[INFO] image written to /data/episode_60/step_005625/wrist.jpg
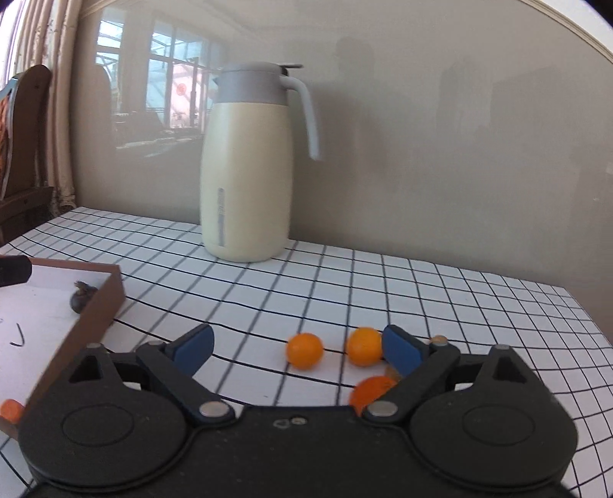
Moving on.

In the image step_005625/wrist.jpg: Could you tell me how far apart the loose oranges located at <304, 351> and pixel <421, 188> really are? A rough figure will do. roughly 34 cm
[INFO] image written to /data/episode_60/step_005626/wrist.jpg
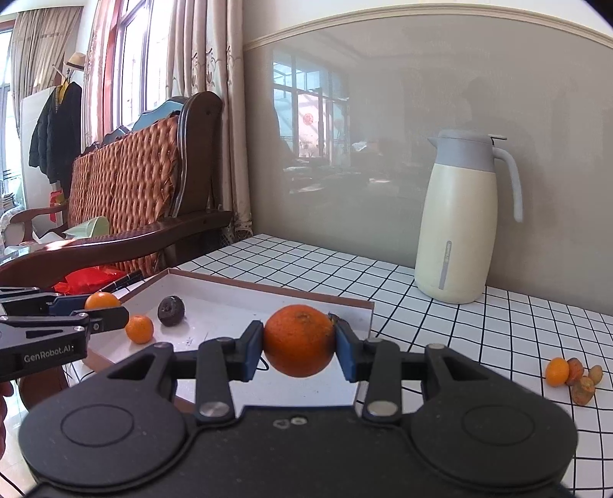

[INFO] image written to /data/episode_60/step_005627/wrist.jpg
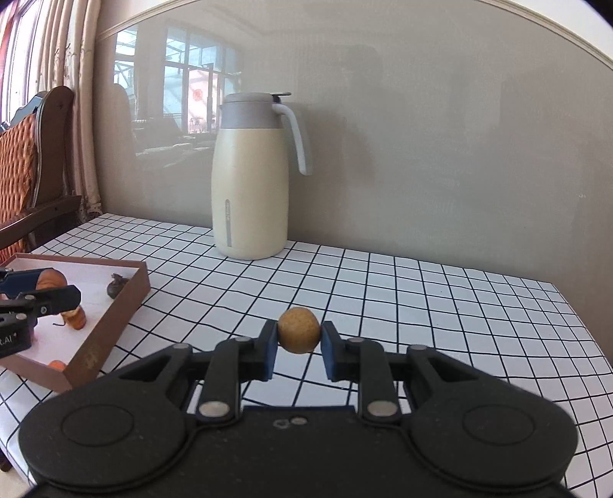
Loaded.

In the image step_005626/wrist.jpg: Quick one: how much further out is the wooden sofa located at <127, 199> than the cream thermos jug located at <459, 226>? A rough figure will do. I'd say 45 cm.
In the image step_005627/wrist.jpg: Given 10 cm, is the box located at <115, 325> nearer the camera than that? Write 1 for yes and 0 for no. 0
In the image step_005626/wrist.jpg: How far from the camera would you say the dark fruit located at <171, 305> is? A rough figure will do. About 37 cm from the camera.
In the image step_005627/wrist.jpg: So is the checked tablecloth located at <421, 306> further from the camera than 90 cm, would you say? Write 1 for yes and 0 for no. 0
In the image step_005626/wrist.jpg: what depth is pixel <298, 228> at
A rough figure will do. Its depth is about 74 cm.
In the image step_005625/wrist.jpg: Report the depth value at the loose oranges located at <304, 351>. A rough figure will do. Somewhere near 23 cm.
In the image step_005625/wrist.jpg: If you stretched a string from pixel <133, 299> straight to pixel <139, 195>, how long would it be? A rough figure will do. That's roughly 35 cm.
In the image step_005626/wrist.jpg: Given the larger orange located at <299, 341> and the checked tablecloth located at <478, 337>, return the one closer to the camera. The larger orange.
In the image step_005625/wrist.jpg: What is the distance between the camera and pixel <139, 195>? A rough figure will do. It's 55 cm away.
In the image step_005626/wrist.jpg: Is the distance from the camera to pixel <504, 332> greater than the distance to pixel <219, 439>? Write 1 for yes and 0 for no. 1
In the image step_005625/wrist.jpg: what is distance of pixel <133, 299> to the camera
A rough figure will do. The camera is 30 cm from pixel <133, 299>.
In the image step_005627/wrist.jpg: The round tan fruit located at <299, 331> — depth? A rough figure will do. I'd estimate 13 cm.
